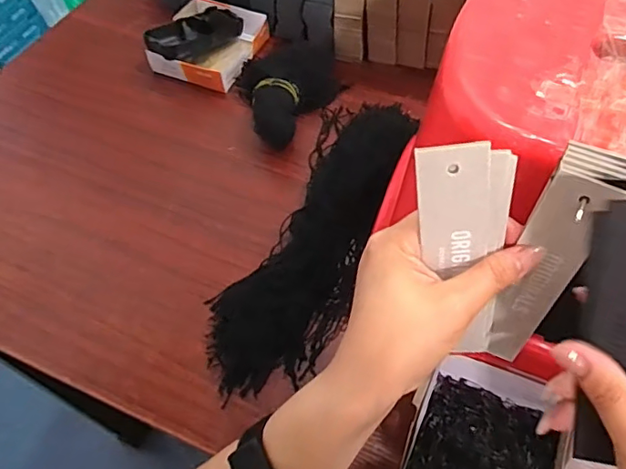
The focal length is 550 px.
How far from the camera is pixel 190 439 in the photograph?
41.1 centimetres

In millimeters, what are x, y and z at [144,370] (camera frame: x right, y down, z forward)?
(-138, 111, 460)

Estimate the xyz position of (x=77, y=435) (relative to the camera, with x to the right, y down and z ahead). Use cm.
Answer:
(-48.7, 41.9, 117.3)

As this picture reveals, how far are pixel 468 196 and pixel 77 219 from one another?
43.8cm

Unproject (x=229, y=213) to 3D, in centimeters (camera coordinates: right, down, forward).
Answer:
(-8.1, -2.1, 53.9)

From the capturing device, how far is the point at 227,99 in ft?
2.019

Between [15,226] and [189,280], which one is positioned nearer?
[189,280]

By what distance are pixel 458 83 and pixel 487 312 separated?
12.5 centimetres

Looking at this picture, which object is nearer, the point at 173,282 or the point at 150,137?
the point at 173,282

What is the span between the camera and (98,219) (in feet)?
1.815

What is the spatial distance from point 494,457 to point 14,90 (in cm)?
62.5

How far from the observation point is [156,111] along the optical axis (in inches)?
24.63

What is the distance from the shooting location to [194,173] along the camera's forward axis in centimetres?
57.4

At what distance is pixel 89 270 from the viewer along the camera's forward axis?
1.716 feet

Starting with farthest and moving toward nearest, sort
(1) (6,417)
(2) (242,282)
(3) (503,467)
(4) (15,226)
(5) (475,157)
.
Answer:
1. (1) (6,417)
2. (4) (15,226)
3. (2) (242,282)
4. (3) (503,467)
5. (5) (475,157)

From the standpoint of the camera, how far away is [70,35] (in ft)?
2.350

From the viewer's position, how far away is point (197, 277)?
0.489 m

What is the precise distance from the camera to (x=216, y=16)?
0.630 m

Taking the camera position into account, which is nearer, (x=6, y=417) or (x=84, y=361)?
(x=84, y=361)

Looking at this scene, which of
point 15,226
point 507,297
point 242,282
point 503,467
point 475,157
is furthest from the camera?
point 15,226

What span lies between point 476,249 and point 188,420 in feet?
0.897

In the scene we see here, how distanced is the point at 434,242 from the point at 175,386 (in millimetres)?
274

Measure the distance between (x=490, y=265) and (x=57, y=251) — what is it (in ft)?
1.432
